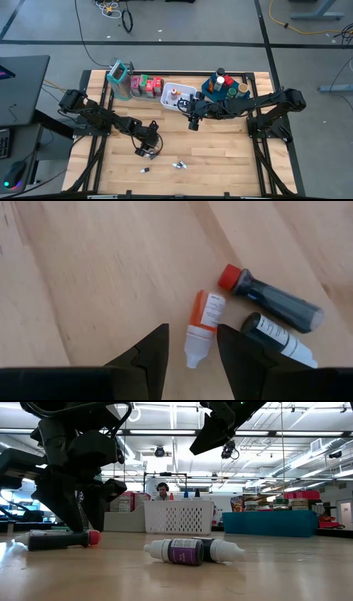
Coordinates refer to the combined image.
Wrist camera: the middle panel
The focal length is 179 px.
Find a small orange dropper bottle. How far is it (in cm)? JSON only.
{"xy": [203, 325], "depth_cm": 10.7}
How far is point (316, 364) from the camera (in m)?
0.115
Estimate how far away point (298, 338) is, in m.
0.121
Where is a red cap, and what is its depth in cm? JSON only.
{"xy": [229, 277], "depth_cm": 11.4}
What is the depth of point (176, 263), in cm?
13.0
